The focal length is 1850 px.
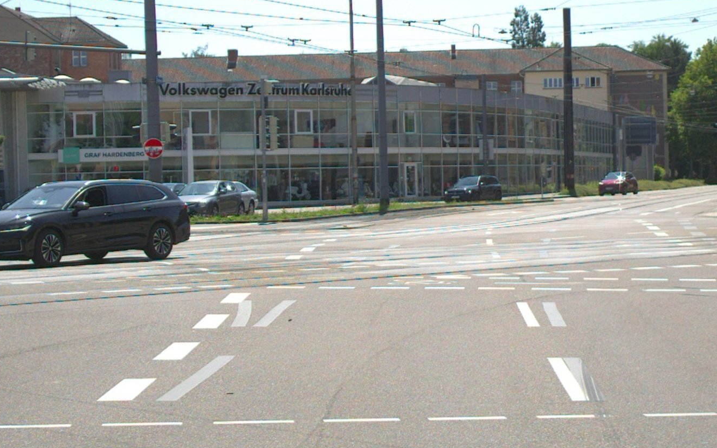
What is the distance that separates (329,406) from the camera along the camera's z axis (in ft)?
42.0

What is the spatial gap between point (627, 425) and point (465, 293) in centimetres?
1148

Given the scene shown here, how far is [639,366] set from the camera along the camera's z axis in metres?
15.5

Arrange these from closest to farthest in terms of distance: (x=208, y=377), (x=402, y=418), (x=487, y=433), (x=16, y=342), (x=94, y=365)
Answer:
(x=487, y=433)
(x=402, y=418)
(x=208, y=377)
(x=94, y=365)
(x=16, y=342)

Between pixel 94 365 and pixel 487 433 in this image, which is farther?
pixel 94 365

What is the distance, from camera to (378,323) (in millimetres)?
19268

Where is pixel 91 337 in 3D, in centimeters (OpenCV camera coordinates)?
(-261, 110, 1812)

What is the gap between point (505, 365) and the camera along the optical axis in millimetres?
15435

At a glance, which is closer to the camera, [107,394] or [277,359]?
[107,394]

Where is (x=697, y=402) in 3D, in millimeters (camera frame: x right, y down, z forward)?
(2365, 1234, 12837)

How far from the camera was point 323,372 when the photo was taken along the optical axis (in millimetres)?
14847

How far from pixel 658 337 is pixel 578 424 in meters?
6.23

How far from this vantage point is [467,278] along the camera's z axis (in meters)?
25.6

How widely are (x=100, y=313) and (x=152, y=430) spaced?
8949mm

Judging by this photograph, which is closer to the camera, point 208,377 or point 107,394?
point 107,394

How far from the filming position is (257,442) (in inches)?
436

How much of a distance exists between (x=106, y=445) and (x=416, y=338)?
713cm

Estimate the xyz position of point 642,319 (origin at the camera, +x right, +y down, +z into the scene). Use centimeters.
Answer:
(304, 102, 1971)

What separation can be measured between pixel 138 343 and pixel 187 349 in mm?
711

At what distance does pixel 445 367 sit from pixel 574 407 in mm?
2508

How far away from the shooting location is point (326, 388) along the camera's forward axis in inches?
546

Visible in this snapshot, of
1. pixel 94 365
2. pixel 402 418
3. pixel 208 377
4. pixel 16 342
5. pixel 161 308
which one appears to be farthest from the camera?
pixel 161 308

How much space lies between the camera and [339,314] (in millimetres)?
20200
